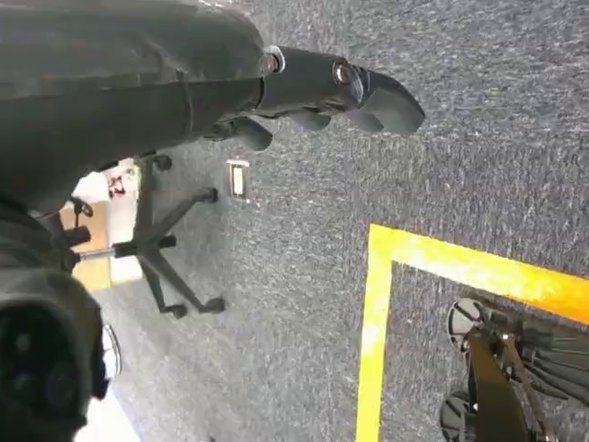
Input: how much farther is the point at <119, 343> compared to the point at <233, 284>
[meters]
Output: 1.271 m
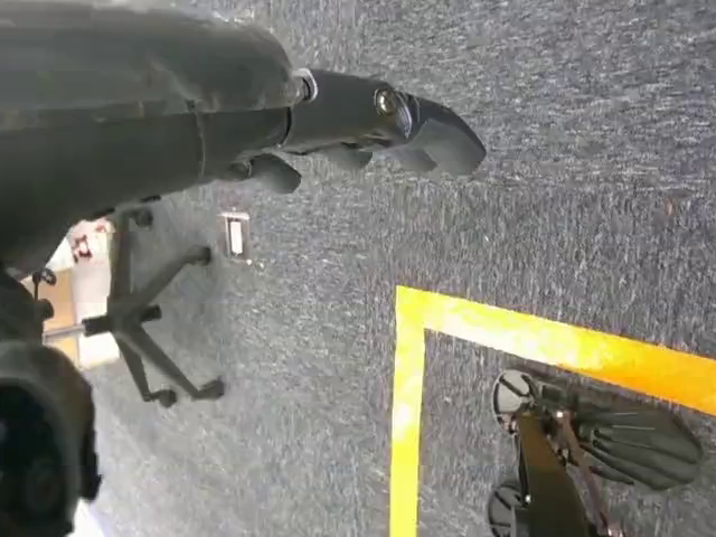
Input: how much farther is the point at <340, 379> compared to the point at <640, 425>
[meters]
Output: 0.427 m
